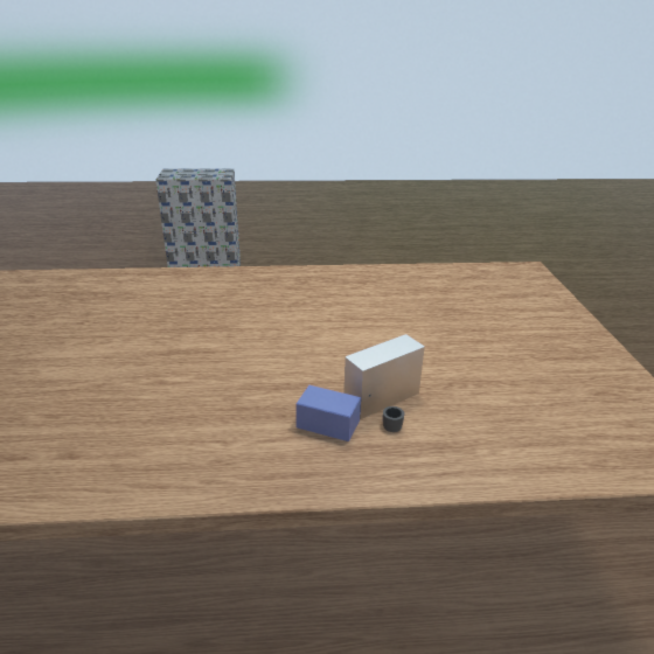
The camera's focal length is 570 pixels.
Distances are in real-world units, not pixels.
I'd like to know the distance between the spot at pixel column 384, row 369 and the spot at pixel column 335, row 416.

10.3cm

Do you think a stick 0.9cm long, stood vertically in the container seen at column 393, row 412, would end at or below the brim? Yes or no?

yes

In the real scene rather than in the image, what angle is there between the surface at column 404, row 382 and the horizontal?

90°

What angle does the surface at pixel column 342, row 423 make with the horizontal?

90°

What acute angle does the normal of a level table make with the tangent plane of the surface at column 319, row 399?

90°

